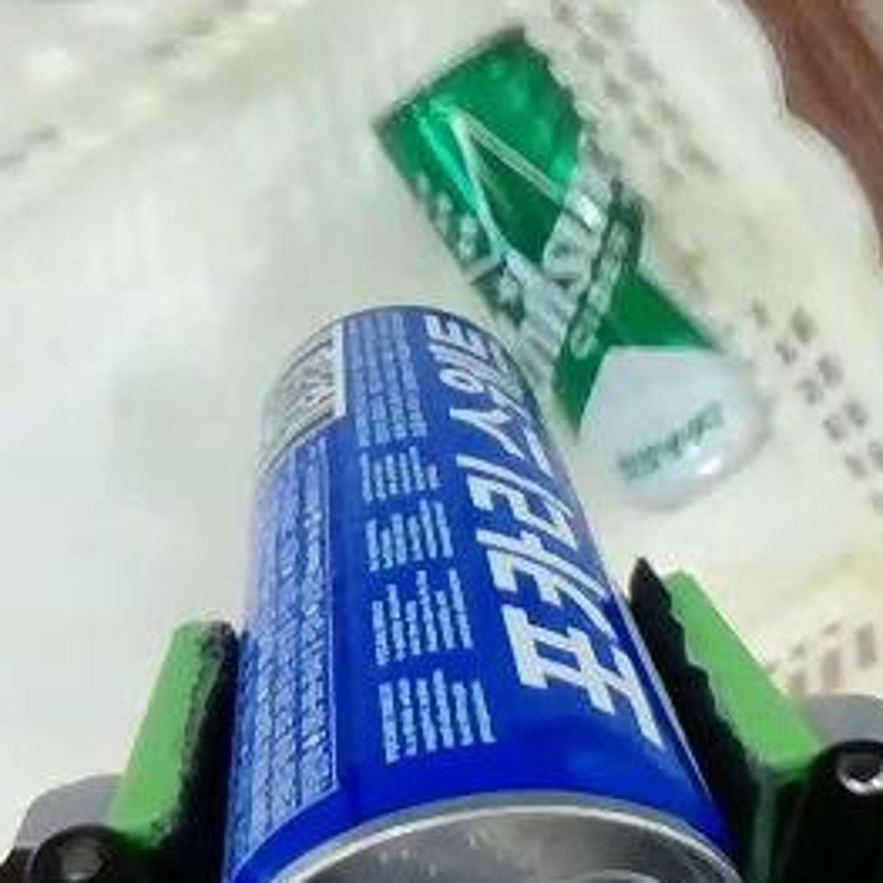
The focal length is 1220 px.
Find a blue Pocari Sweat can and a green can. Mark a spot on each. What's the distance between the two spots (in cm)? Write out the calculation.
Blue Pocari Sweat can: at (478, 874), depth ~ 9.4 cm
Green can: at (491, 149), depth ~ 31.1 cm
Difference in the image plane ~ 9.1 cm
Depth difference = 31.1 - 9.4 = 21.7 cm
Distance = sqrt(difference in the image plane**2 + depth difference**2) = sqrt(9.1**2 + 21.7**2) = 23.5 cm
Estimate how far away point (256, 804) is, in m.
0.105
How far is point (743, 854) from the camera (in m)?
0.099
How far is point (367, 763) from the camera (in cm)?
9.9
